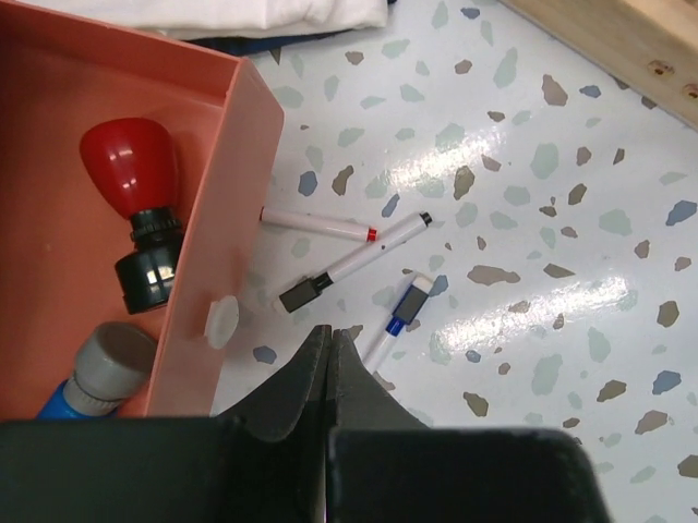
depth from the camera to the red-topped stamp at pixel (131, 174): 6.7 inches
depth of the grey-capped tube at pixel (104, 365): 6.8 inches
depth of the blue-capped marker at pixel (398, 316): 10.1 inches
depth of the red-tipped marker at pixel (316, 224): 10.4 inches
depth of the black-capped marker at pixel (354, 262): 10.3 inches
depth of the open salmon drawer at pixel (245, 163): 6.2 inches
